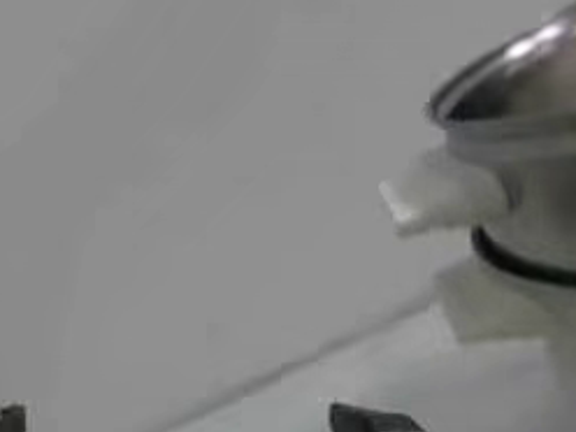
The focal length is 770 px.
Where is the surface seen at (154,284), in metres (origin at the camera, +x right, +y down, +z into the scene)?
(-0.126, 0.064, 0.703)

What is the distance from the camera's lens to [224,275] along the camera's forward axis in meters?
0.713

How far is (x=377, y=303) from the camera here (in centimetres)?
74.0

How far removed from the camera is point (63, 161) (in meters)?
0.672

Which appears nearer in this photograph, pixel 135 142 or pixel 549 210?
pixel 549 210

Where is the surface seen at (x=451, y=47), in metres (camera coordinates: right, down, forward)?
(0.138, -0.146, 0.711)

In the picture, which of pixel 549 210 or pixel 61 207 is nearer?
pixel 549 210

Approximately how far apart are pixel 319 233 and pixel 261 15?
0.663ft

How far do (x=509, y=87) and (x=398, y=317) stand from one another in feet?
1.086

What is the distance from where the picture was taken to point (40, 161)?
66.8 cm

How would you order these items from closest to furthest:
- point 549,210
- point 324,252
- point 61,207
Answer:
point 549,210
point 61,207
point 324,252

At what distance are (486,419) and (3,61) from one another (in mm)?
482

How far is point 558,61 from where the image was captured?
1.550 feet

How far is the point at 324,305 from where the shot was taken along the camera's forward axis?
73.3 centimetres

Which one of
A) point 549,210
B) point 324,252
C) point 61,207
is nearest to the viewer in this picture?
point 549,210

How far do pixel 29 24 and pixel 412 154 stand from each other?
0.361m

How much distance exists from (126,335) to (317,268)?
0.189 m

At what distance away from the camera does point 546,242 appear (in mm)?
330

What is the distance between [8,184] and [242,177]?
215 millimetres

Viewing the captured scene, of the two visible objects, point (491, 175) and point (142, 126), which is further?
point (142, 126)

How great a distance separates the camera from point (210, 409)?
0.724 m

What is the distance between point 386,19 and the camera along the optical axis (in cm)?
69.8

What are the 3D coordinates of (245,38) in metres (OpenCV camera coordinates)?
(-0.040, -0.155, 0.680)
